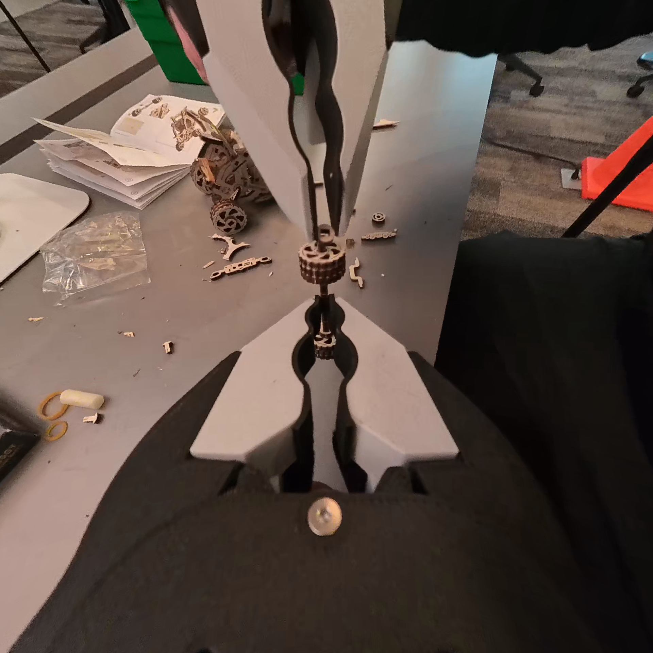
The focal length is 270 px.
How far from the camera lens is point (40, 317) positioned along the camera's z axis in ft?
0.77

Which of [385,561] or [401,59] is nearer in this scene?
[385,561]

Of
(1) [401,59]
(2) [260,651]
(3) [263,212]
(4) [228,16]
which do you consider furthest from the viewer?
(1) [401,59]

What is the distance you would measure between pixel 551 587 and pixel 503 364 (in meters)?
0.18

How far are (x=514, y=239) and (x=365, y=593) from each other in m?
0.36

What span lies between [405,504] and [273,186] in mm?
107

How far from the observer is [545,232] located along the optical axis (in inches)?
46.04

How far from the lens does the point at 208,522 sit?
0.158ft

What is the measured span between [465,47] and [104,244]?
349 millimetres

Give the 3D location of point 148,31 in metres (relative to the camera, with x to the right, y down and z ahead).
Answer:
(-0.260, -0.430, 0.400)

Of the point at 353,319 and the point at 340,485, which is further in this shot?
the point at 340,485

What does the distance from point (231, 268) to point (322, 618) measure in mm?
245

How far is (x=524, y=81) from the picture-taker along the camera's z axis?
72.31 inches

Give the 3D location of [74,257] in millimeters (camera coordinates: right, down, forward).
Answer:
(-227, -62, 246)

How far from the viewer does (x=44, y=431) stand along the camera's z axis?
18.9 cm

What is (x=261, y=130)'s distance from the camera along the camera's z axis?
0.306 feet

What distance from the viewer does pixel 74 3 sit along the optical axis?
3.22 metres

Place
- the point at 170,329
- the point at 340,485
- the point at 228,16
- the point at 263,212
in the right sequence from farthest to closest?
the point at 263,212 > the point at 170,329 > the point at 340,485 > the point at 228,16

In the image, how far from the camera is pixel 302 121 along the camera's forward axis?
0.33 m

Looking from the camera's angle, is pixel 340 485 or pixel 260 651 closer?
pixel 260 651

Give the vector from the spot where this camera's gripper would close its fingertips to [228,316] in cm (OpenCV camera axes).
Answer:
(-8.2, 0.7, 7.7)

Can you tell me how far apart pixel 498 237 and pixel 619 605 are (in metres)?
0.31

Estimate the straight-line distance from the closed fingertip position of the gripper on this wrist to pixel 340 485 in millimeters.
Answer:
113

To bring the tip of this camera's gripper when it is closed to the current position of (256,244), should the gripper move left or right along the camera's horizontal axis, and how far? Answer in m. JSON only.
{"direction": "left", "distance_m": 0.069}

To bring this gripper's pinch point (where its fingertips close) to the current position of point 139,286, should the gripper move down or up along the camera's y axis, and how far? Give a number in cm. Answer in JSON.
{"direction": "up", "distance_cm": 2.1}

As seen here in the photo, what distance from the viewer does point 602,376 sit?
0.617ft

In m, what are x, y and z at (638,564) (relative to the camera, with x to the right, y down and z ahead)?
(0.160, 0.122, 0.140)
